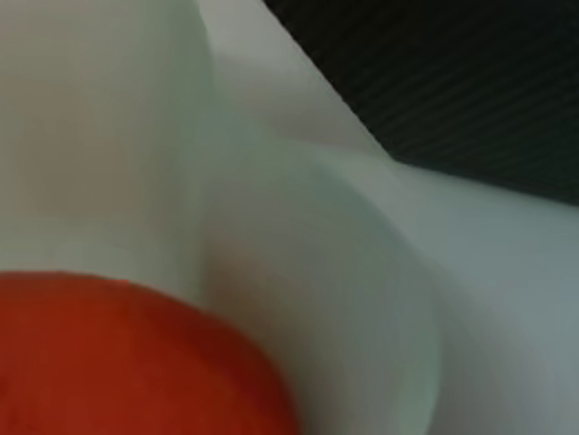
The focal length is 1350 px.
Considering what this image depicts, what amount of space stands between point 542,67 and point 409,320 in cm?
4.7

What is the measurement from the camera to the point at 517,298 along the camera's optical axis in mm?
243

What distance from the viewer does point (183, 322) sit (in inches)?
8.50

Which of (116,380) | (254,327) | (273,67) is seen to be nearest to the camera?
(116,380)

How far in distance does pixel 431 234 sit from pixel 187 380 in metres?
0.064

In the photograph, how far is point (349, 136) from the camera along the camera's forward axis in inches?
10.23

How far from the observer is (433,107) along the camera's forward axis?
207 mm

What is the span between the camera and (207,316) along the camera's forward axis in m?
0.222

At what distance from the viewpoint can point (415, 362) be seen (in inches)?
7.71

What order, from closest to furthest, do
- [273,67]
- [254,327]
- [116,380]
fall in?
[116,380] → [254,327] → [273,67]

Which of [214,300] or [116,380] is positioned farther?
[214,300]

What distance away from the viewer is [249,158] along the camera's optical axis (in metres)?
0.211

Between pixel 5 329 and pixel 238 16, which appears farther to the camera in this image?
pixel 238 16

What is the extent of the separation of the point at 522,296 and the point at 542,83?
0.240ft

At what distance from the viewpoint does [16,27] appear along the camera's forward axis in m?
0.238

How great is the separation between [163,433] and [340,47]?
6.1cm

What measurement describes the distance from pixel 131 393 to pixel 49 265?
0.241ft

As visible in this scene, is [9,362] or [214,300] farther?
[214,300]

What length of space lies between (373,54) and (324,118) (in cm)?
7.3

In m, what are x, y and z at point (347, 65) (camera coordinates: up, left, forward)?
(0.022, -0.008, 0.199)

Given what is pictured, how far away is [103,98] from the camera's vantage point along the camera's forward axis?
23.8cm

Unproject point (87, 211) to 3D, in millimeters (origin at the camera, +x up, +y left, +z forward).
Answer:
(1, 38, 258)

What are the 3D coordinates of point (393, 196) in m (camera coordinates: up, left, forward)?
(0.004, -0.020, 0.254)
